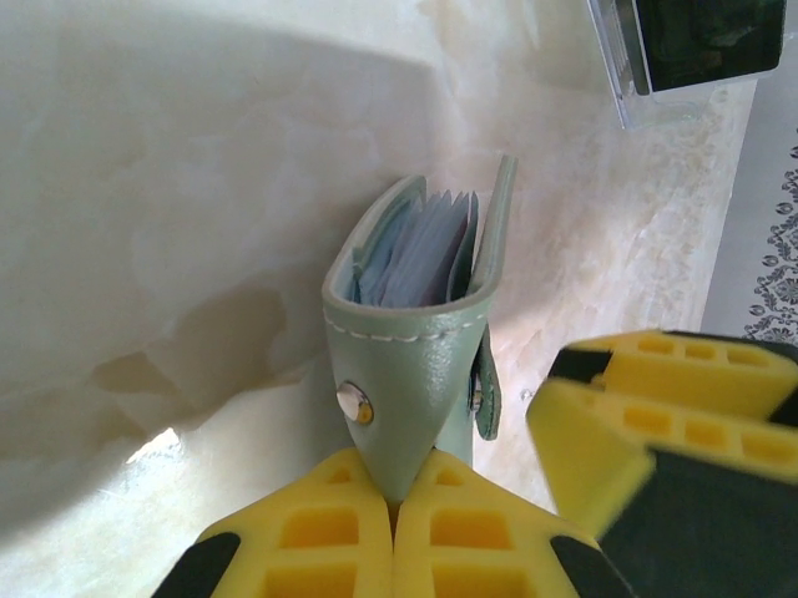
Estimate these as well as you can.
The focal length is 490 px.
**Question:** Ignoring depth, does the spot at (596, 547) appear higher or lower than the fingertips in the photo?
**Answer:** lower

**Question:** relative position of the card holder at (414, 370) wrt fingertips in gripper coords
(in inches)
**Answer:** 0.1 to the right; 1.4 up; 0.5 back

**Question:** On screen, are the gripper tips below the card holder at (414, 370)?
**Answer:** yes

